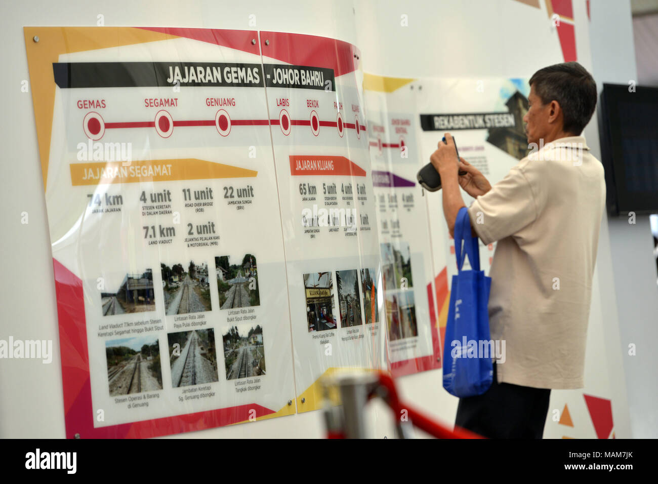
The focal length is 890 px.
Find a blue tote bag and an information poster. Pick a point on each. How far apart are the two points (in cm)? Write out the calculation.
Blue tote bag: pixel (467, 320), depth ≈ 258.4 cm
Information poster: pixel (162, 228), depth ≈ 243.9 cm
Offset in the image plane ≈ 89.6 cm
Depth offset = 258.4 - 243.9 = 14.5 cm
Straight-line distance = √(offset in the image plane² + depth offset²) = √(89.6² + 14.5²) = 90.8 cm
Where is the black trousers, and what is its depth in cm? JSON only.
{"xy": [505, 411], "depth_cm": 260.2}
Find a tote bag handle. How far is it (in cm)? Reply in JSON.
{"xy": [465, 241], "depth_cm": 263.5}
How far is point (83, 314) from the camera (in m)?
2.396
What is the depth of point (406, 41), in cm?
335.4
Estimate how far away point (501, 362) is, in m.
2.633
